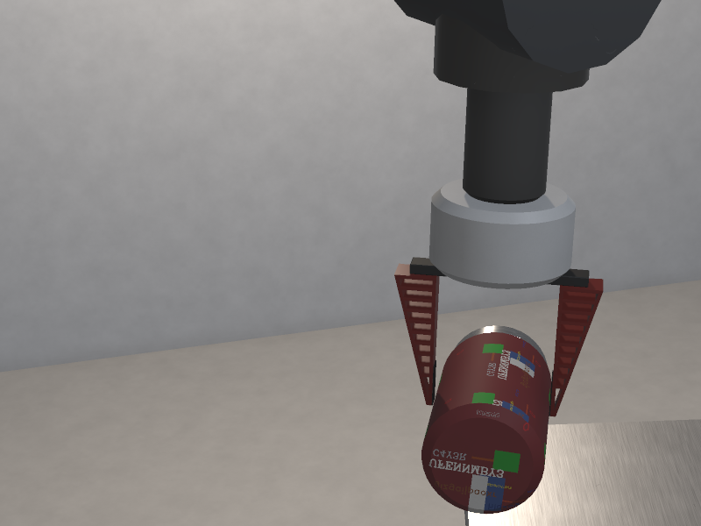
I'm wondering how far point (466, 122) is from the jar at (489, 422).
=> 0.5 feet.
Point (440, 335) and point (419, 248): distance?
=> 0.7 feet.
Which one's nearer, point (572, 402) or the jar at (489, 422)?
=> The jar at (489, 422).
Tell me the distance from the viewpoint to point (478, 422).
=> 2.5 feet.
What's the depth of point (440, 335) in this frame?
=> 11.3 feet.
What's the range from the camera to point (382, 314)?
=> 11.5 feet.
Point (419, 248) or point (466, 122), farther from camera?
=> Point (419, 248).
